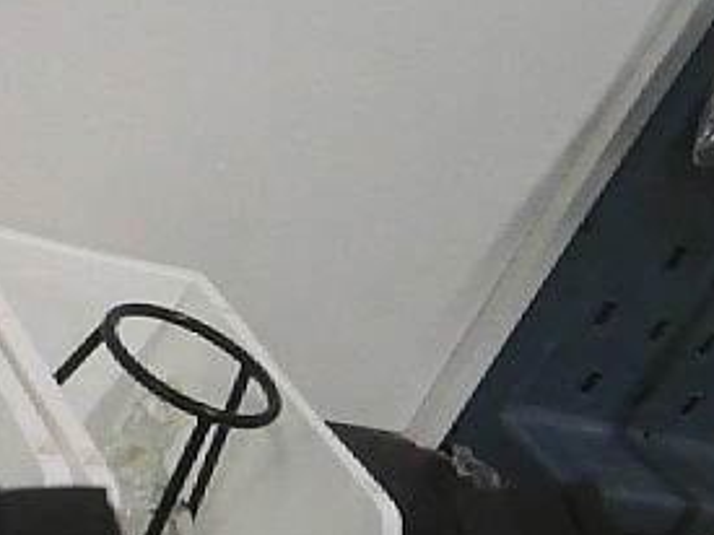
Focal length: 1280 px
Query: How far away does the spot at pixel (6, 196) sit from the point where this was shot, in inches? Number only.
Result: 25.5
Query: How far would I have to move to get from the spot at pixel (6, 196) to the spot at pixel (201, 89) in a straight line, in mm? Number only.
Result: 117
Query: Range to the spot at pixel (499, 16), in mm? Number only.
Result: 762
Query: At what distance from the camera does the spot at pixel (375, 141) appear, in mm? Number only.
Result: 763
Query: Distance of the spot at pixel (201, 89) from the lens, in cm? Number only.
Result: 67.7
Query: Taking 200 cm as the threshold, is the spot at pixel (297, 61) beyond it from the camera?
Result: No
